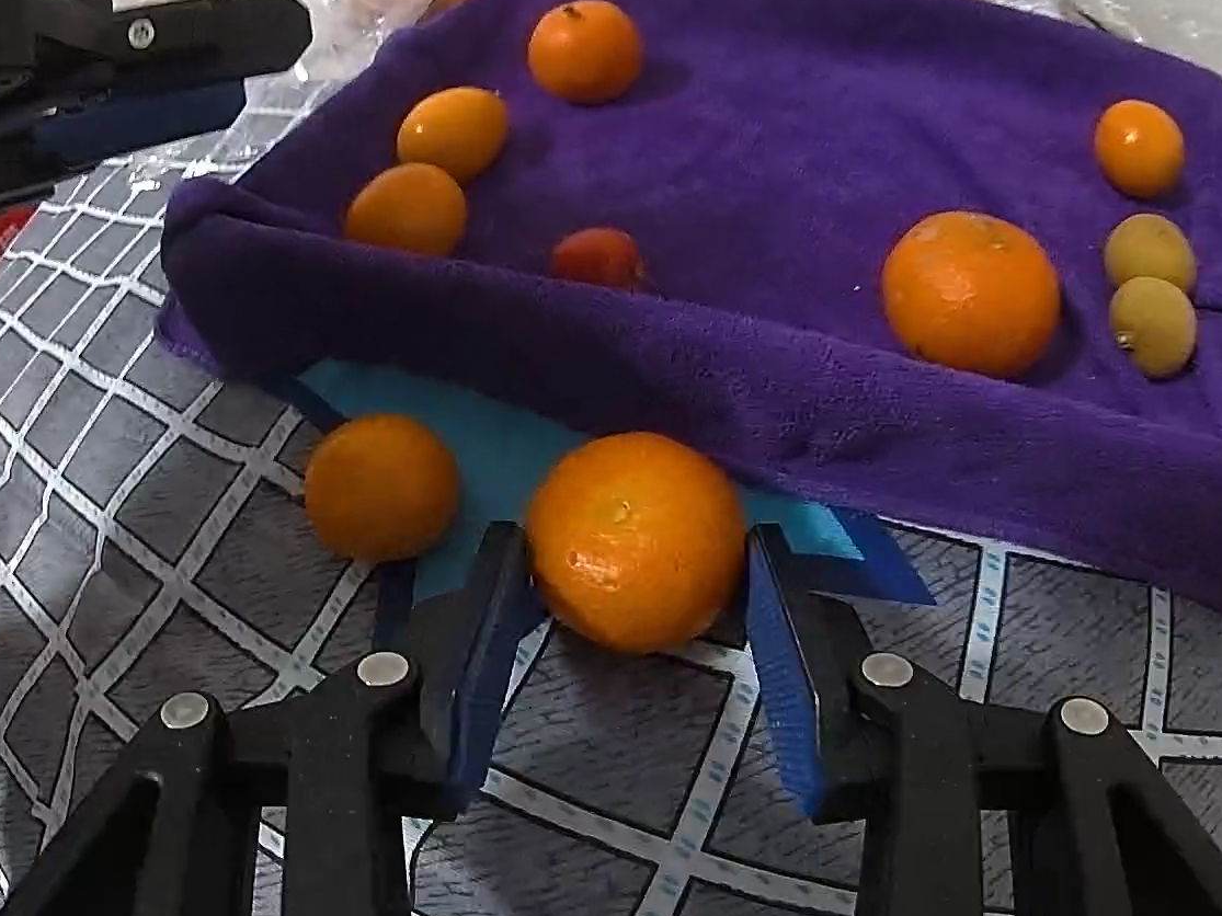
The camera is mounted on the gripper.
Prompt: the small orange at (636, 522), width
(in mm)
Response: 37 millimetres

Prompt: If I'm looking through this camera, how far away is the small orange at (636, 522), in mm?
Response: 107 millimetres

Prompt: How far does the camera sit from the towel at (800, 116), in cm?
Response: 22.2 centimetres

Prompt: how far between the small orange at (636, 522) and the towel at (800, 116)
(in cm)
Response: 17.2 centimetres

